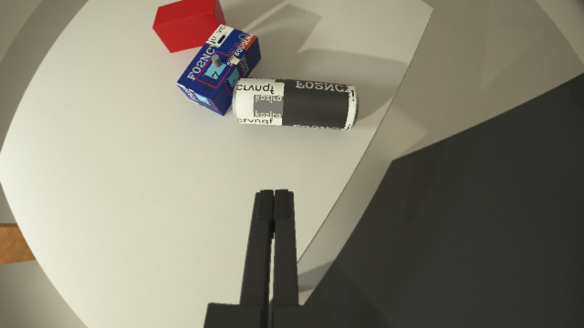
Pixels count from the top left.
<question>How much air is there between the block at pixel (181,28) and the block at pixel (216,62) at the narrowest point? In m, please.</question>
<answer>0.01</answer>
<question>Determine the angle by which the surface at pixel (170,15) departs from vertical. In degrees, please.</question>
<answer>90</answer>
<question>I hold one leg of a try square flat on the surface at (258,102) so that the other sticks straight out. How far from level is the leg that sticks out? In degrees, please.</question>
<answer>63</answer>
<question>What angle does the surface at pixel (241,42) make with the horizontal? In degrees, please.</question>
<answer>0</answer>
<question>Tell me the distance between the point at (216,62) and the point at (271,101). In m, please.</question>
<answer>0.08</answer>
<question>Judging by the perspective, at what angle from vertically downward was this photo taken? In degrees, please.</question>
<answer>9</answer>
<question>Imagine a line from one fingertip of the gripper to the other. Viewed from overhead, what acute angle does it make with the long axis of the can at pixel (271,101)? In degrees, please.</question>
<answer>6</answer>
